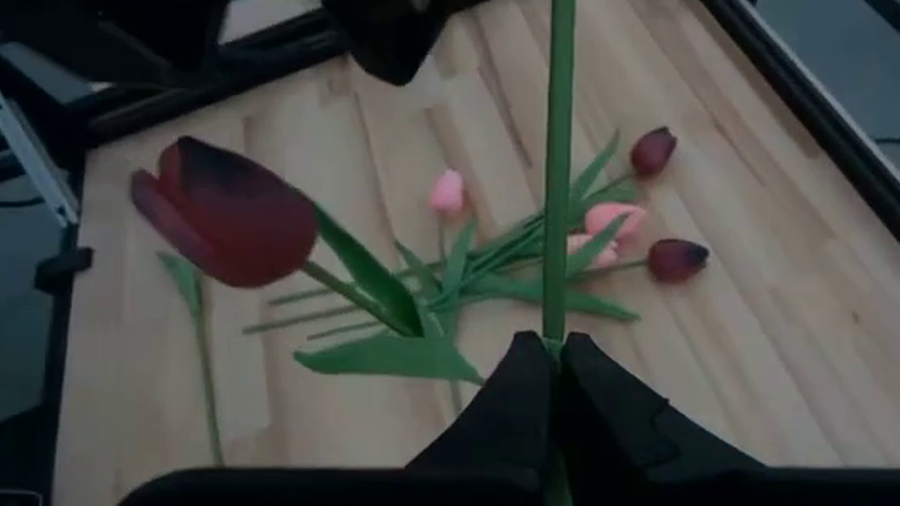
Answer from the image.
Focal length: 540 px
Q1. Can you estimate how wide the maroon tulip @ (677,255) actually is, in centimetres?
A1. 4.5 centimetres.

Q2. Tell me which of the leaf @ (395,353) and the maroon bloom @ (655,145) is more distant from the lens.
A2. The maroon bloom.

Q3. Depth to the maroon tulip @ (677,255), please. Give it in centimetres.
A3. 42.2 centimetres.

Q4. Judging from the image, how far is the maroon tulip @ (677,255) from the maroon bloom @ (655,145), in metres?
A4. 0.107 metres.

